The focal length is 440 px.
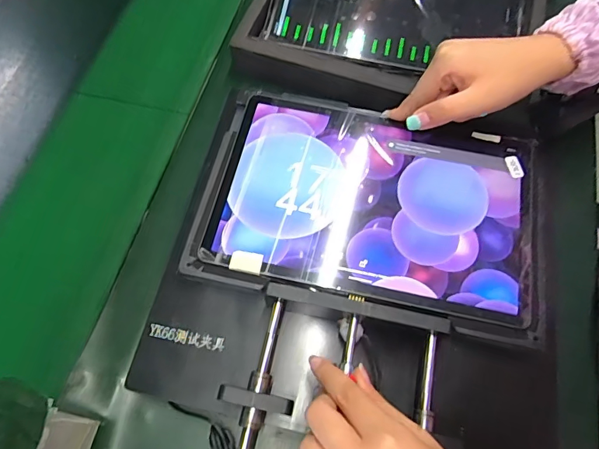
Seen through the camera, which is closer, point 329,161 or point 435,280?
point 435,280

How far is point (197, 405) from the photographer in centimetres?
31.7

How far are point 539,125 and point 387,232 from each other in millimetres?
191

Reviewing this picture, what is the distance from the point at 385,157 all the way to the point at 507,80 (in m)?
0.109

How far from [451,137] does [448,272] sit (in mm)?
126

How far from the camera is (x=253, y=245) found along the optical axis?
34.7 centimetres

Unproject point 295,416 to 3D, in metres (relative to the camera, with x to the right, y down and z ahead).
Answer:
(-0.003, 0.136, 0.313)

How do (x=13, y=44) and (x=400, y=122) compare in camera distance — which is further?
(x=13, y=44)

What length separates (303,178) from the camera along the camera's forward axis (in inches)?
14.76

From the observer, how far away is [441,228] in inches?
14.05

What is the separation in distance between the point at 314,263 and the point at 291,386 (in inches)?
3.63

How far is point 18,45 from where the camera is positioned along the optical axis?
50.5 cm

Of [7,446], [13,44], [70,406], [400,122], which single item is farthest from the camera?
[13,44]

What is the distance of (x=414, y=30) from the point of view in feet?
1.497

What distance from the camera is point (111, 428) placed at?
1.056ft

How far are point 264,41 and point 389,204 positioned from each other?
8.48 inches

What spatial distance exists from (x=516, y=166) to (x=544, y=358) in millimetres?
158

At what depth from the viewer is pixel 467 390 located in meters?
0.324

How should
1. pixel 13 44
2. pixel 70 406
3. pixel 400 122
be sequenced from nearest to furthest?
pixel 70 406, pixel 400 122, pixel 13 44

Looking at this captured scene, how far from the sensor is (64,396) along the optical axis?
32.2 centimetres

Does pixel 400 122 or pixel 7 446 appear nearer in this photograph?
pixel 7 446

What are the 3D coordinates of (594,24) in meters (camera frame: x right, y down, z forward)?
(0.219, -0.149, 0.328)

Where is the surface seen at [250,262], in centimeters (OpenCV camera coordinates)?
(-3.8, 2.9, 34.2)
